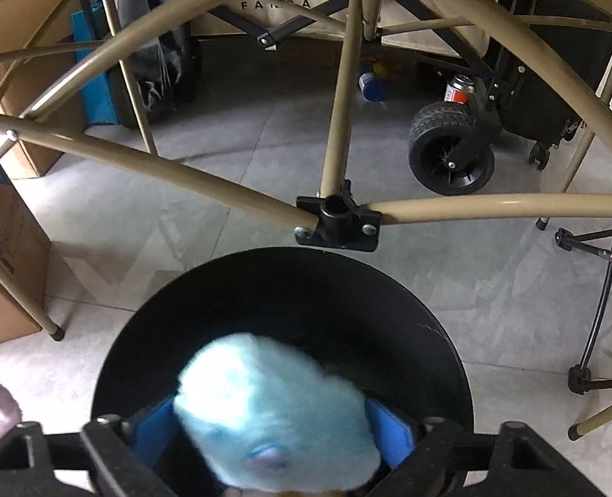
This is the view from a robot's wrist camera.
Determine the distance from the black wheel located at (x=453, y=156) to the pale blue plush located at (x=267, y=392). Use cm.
approx 62.5 centimeters
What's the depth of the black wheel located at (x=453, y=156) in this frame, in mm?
Roughly 625 millimeters from the viewpoint.
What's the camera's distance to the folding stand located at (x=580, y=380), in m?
I'd estimate 0.441 meters.
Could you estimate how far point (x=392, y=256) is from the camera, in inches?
Depth: 23.7 inches.
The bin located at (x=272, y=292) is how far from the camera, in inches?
Its depth is about 10.5 inches.
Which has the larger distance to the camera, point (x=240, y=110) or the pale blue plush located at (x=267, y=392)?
Point (x=240, y=110) is further.
